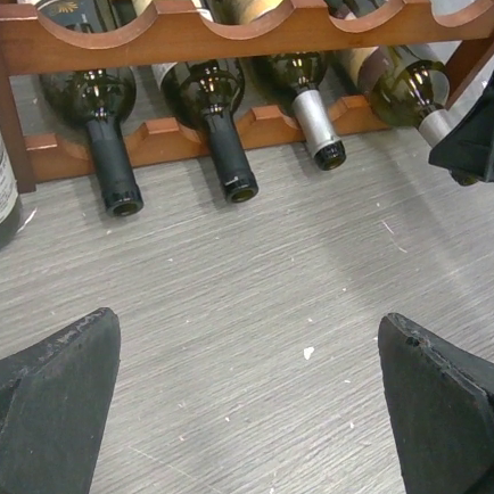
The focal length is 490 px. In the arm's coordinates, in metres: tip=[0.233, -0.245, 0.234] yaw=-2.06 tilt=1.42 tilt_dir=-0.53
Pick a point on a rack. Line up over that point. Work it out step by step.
Rack: at (23, 46)
Where the gripper would land: (170, 453)
Error right in the picture: about -0.117 m
Error up in the picture: about 0.190 m
Picture right, in the arm's axes = (cos(yaw), sin(yaw)) = (cos(-2.06), sin(-2.06)) = (-0.470, -0.883)
Picture up, in the arm's axes = (-sin(yaw), cos(yaw)) = (0.883, -0.470)
Move = error right * picture right + error up * picture up = -0.117 * (-0.470, -0.883) + 0.190 * (0.883, -0.470) = (0.223, 0.014) m
New position = tip + move = (0.233, -0.245) + (0.223, 0.014) = (0.456, -0.231) m
Length of the move = sqrt(0.223^2 + 0.014^2) = 0.223 m
Lined up before the move (within 0.02 m)? 0.223 >= 0.02, so no
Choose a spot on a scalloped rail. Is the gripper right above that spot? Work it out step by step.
Scalloped rail: at (164, 142)
Where the gripper would land: (170, 453)
Error right in the picture: about -0.031 m
Error up in the picture: about 0.234 m
Picture right, in the arm's axes = (cos(yaw), sin(yaw)) = (cos(-2.06), sin(-2.06)) = (-0.470, -0.883)
Picture up, in the arm's axes = (-sin(yaw), cos(yaw)) = (0.883, -0.470)
Move = error right * picture right + error up * picture up = -0.031 * (-0.470, -0.883) + 0.234 * (0.883, -0.470) = (0.221, -0.083) m
New position = tip + move = (0.233, -0.245) + (0.221, -0.083) = (0.454, -0.328) m
Length of the move = sqrt(0.221^2 + (-0.083)^2) = 0.236 m
Lined up (within 0.02 m)? 0.236 >= 0.02, so no
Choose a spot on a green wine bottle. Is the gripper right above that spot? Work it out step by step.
Green wine bottle: at (290, 72)
Where the gripper would land: (170, 453)
Error right in the picture: about 0.073 m
Error up in the picture: about 0.319 m
Picture right, in the arm's axes = (cos(yaw), sin(yaw)) = (cos(-2.06), sin(-2.06)) = (-0.470, -0.883)
Picture up, in the arm's axes = (-sin(yaw), cos(yaw)) = (0.883, -0.470)
Move = error right * picture right + error up * picture up = 0.073 * (-0.470, -0.883) + 0.319 * (0.883, -0.470) = (0.247, -0.214) m
New position = tip + move = (0.233, -0.245) + (0.247, -0.214) = (0.480, -0.459) m
Length of the move = sqrt(0.247^2 + (-0.214)^2) = 0.327 m
Lined up (within 0.02 m)? 0.327 >= 0.02, so no
